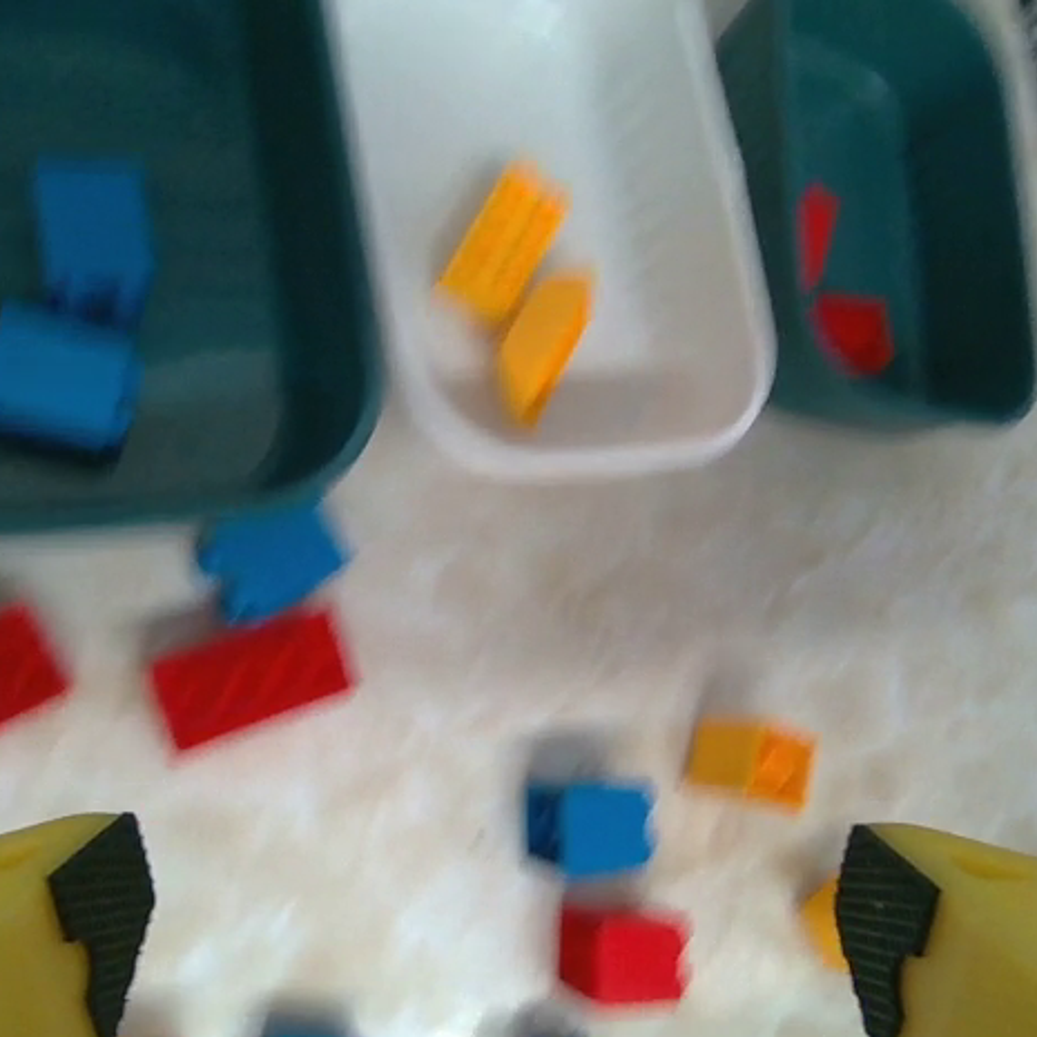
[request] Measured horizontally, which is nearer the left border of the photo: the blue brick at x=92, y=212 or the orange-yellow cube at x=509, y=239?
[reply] the blue brick
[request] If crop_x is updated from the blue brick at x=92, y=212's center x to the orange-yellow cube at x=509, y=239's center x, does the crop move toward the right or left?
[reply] right
